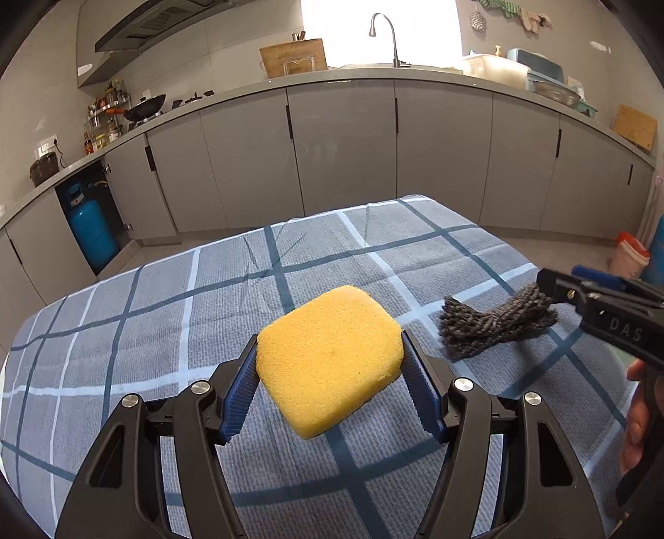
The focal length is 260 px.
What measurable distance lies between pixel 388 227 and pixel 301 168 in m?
0.839

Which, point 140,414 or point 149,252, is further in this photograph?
point 149,252

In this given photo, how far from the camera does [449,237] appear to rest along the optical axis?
0.978 feet

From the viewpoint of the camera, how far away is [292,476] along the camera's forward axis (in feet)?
0.391

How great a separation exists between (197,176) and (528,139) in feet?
5.219

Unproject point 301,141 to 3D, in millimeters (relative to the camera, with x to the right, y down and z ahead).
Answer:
(-112, -545, 965)

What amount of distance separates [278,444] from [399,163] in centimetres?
106.3

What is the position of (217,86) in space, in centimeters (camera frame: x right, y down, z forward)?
(-72.8, -121.1, 123.1)

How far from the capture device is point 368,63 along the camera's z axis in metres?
1.089

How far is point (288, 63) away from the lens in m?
1.046

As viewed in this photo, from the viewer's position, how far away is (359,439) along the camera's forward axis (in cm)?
13.8

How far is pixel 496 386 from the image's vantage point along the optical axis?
0.147 meters

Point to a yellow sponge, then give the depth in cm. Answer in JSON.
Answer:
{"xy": [329, 356], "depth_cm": 10.4}

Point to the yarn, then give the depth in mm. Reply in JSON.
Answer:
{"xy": [493, 324], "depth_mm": 171}

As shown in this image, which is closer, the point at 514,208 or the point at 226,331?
the point at 226,331

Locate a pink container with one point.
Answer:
(628, 257)

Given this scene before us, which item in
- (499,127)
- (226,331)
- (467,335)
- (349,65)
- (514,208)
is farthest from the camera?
(349,65)

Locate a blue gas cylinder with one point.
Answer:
(89, 236)

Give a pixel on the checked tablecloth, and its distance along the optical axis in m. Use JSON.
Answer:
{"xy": [165, 314], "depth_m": 0.233}

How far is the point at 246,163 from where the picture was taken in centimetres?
104.7

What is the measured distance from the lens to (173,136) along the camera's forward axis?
37.98 inches

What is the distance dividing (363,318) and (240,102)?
1122 mm
